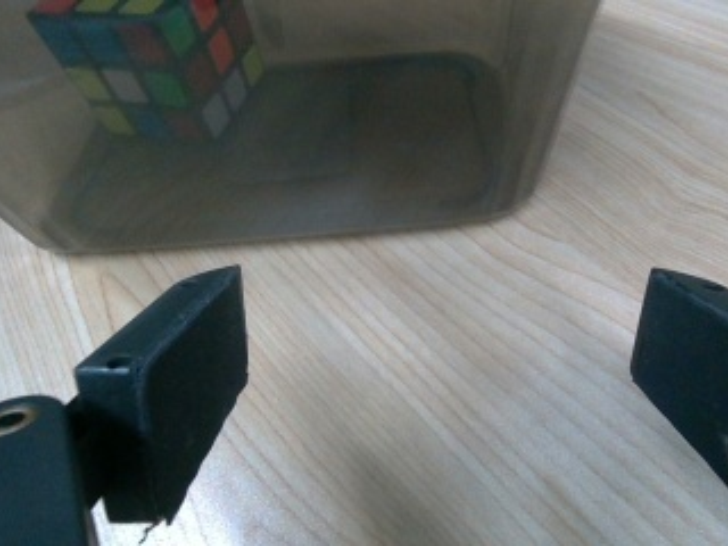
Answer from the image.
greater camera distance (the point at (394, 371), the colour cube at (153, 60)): point at (394, 371)
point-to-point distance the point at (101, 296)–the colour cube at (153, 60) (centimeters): 9
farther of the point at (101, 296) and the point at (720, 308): point at (101, 296)
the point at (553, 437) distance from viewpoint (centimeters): 13
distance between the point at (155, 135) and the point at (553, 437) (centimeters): 14
